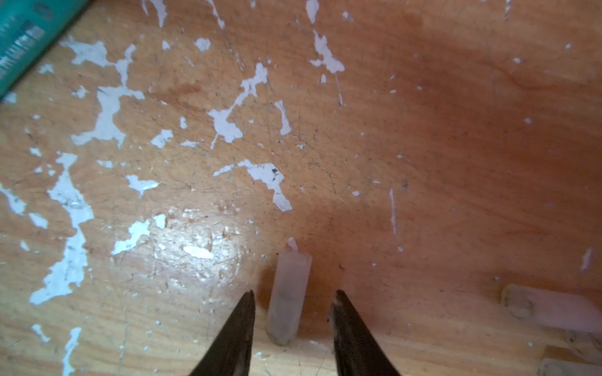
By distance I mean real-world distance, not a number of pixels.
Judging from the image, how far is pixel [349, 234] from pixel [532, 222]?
0.093 m
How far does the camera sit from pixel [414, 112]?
0.100 m
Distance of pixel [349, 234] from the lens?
0.103 m
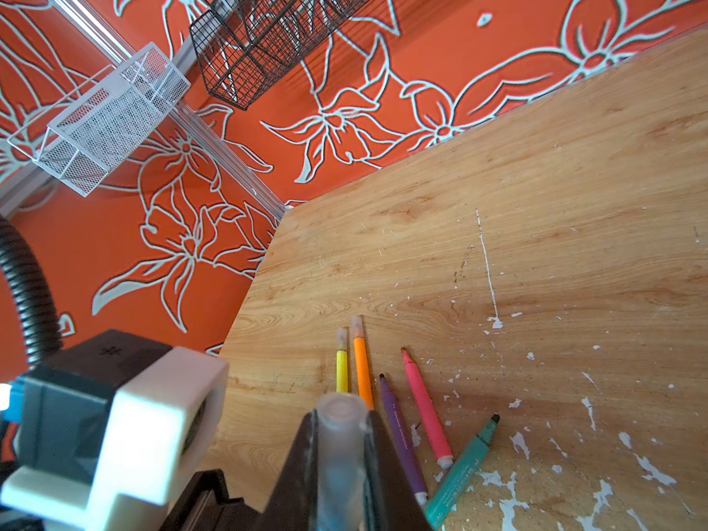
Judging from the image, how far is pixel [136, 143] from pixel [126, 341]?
0.546 m
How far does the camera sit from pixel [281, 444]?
0.409 m
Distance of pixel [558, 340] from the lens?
0.287 m
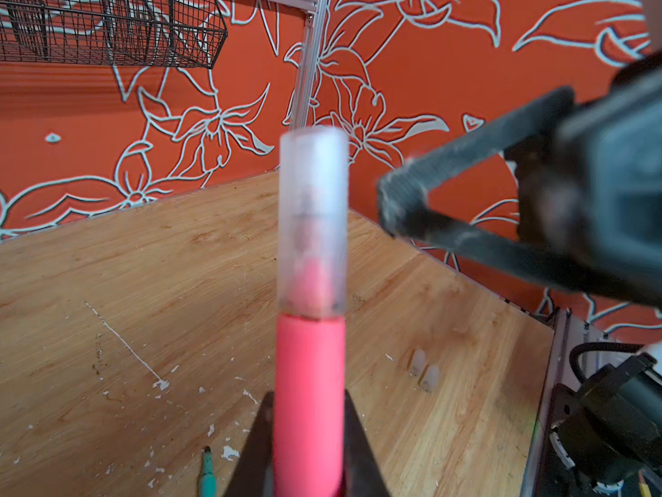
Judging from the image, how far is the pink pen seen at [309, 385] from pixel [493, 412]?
0.463 m
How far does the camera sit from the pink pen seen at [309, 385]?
0.061 m
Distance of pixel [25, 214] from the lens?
0.470 m
